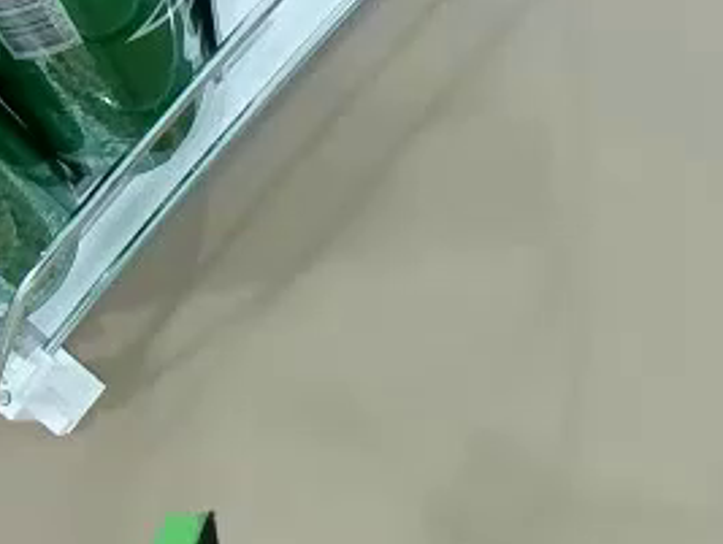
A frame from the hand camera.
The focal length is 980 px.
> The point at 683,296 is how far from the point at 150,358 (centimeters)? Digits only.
15.1
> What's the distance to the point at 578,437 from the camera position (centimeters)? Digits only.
26.3
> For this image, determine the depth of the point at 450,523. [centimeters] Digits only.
25.8
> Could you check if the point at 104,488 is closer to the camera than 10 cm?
no
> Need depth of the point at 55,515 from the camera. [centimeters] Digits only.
25.5
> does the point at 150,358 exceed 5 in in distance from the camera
yes
